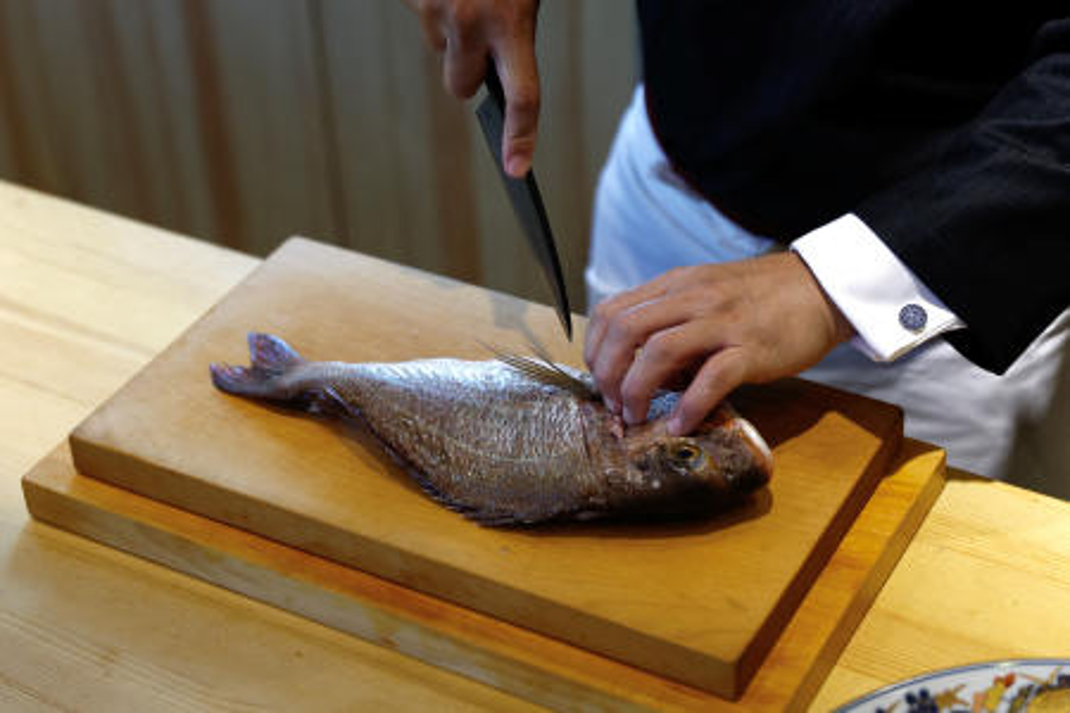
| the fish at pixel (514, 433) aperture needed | 10cm |
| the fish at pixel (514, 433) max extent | 35cm |
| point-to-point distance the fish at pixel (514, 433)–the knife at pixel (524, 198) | 16cm |
